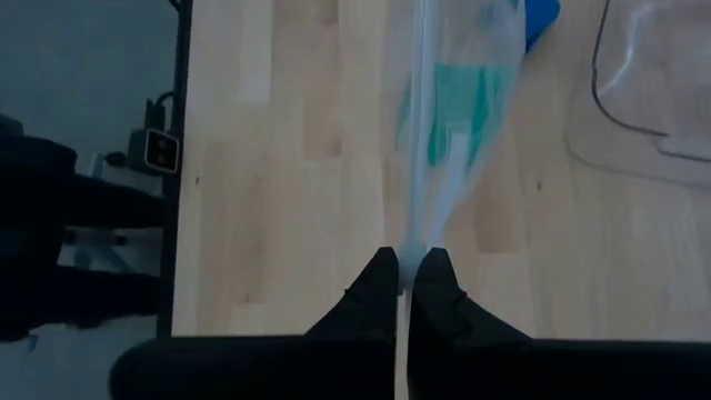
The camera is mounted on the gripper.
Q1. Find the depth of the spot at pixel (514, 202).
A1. ~13.0 in

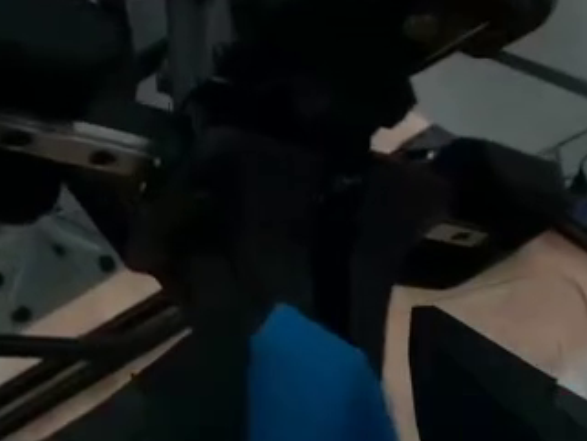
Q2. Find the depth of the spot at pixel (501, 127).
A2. ~81.3 in

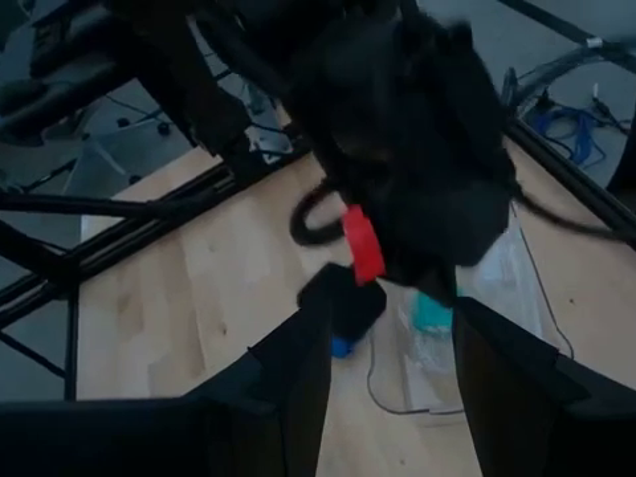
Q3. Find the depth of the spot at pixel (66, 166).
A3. ~104.8 in

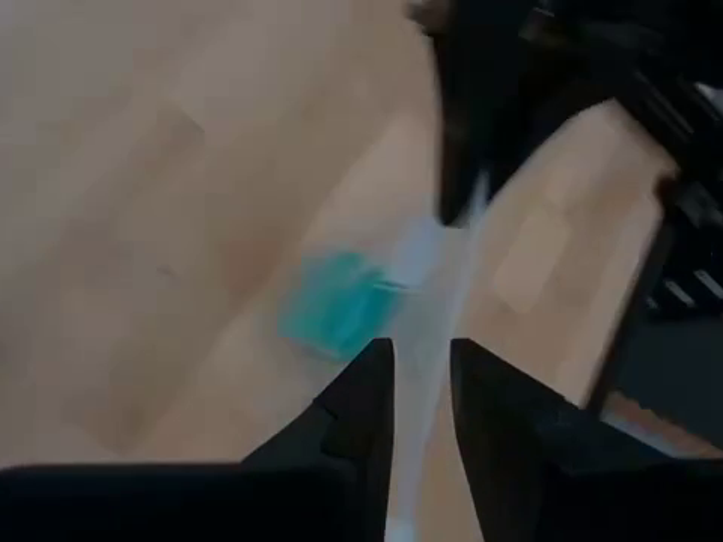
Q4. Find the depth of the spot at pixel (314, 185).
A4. ~12.8 in

